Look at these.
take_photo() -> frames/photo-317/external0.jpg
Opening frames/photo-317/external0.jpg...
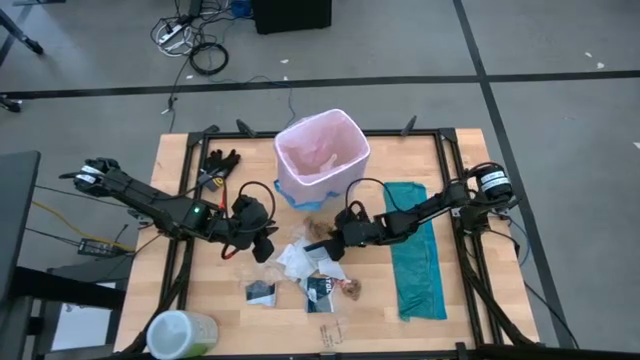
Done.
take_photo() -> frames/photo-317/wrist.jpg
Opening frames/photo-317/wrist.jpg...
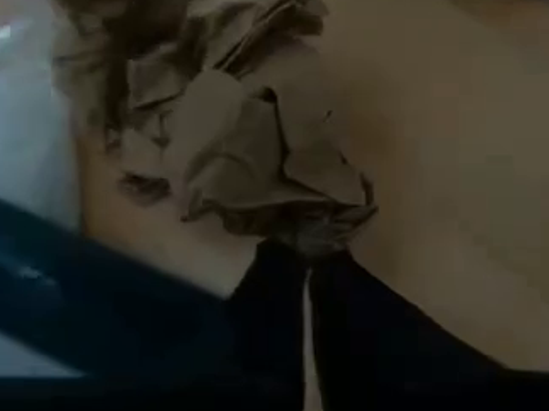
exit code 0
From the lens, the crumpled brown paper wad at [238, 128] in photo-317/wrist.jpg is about 108 mm away.
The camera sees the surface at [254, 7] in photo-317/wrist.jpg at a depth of 121 mm.
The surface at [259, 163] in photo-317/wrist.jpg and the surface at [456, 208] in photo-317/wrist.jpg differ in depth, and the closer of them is the surface at [259, 163] in photo-317/wrist.jpg.
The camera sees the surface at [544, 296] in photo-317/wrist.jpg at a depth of 121 mm.
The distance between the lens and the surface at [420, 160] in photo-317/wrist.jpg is 140 mm.
